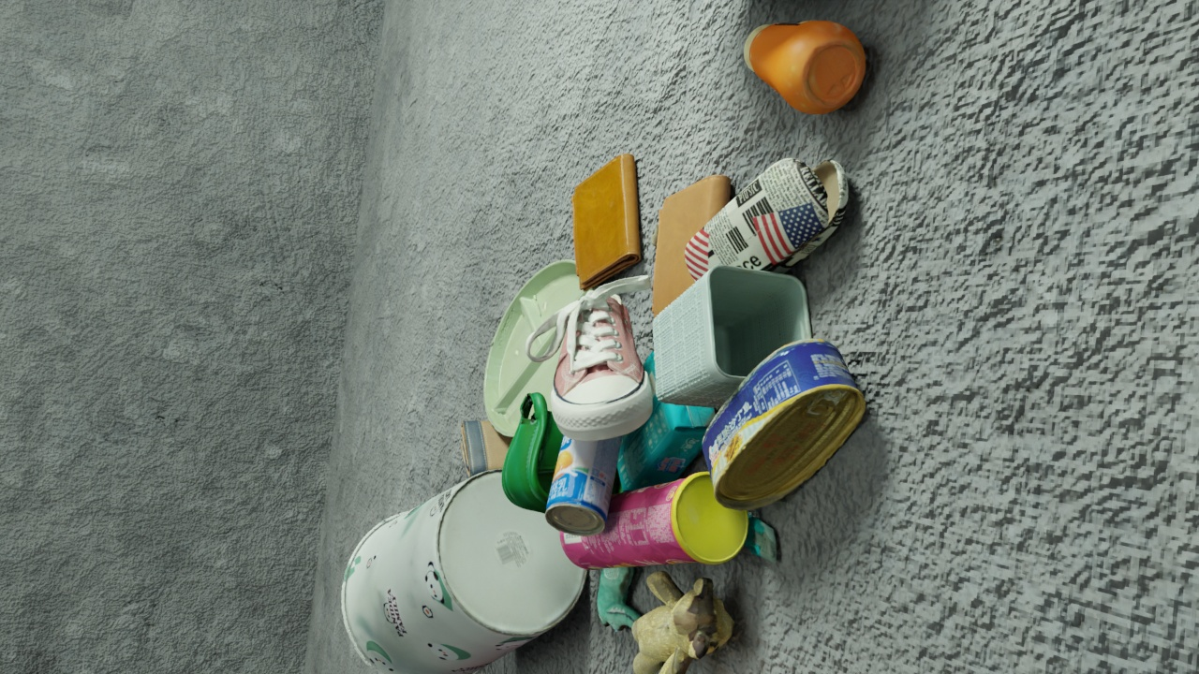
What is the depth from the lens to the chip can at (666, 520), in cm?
75.8
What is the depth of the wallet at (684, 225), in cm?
81.4
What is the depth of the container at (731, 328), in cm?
69.4
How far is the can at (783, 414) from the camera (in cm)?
63.0
